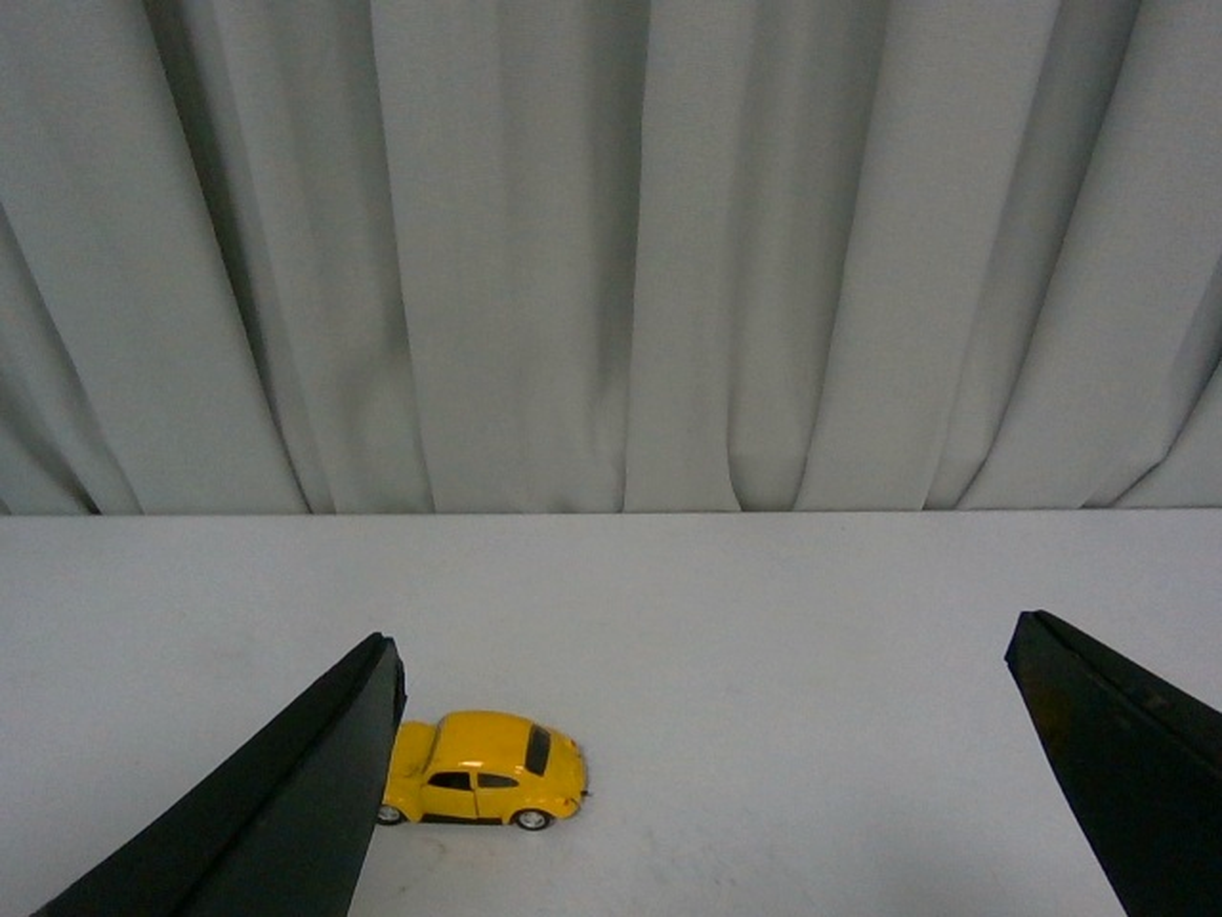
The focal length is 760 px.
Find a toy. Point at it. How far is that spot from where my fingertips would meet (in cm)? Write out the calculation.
Where the fingertips would meet: at (671, 638), depth ≈ 10.0 cm
Toy: at (482, 768), depth ≈ 34.8 cm
Ahead = object depth - fingertip depth = 34.8 - 10.0 = 24.8 cm
Right of the fingertips ≈ -6.7 cm
Down from the fingertips ≈ 11.6 cm
Distance = sqrt(ahead^2 + right^2 + down^2) = sqrt(24.8^2 + (-6.7)^2 + 11.6^2) = 28.2 cm
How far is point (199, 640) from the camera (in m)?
0.480
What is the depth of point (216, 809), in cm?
7.1
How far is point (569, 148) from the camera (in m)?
0.429
